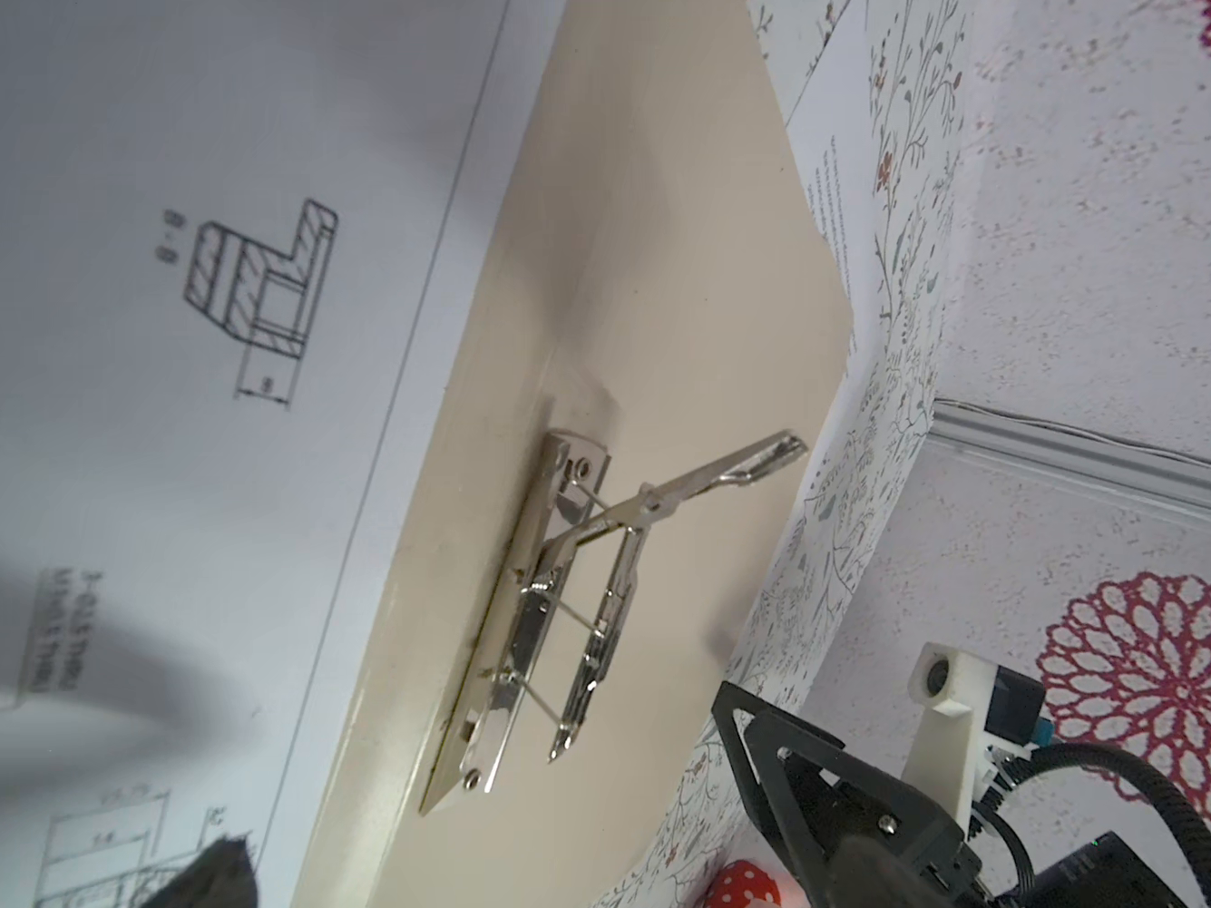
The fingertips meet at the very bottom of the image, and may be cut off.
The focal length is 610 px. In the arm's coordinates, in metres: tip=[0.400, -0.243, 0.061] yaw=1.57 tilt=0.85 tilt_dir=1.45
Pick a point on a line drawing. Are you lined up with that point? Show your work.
Line drawing: at (252, 288)
Where the gripper would land, going straight down: (345, 695)
Offset right in the image ≈ 0.000 m
Offset up in the image ≈ 0.075 m
Image right, in the arm's axes = (cos(yaw), sin(yaw)) = (cos(1.57), sin(1.57)) = (0.001, 1.000)
Image up, in the arm's axes = (-sin(yaw), cos(yaw)) = (-1.000, 0.001)
Move = offset right × image right + offset up × image up = 0.000 × (0.001, 1.000) + 0.075 × (-1.000, 0.001) = (-0.075, 0.000) m
Target = tip + move = (0.400, -0.243) + (-0.075, 0.000) = (0.325, -0.243) m
Distance to move = √((-0.075)² + 0.000²) = 0.075 m
Lined up (within 0.02 m)? 0.075 ≥ 0.02, so no
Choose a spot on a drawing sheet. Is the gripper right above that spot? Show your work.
Drawing sheet: at (113, 227)
Where the gripper would land, going straight down: (345, 695)
Offset right in the image ≈ -0.015 m
Offset up in the image ≈ 0.083 m
Image right, in the arm's axes = (cos(yaw), sin(yaw)) = (cos(1.57), sin(1.57)) = (0.001, 1.000)
Image up, in the arm's axes = (-sin(yaw), cos(yaw)) = (-1.000, 0.001)
Move = offset right × image right + offset up × image up = -0.015 × (0.001, 1.000) + 0.083 × (-1.000, 0.001) = (-0.083, -0.015) m
Target = tip + move = (0.400, -0.243) + (-0.083, -0.015) = (0.317, -0.258) m
Distance to move = √((-0.083)² + (-0.015)²) = 0.084 m
Lined up (within 0.02 m)? 0.084 ≥ 0.02, so no
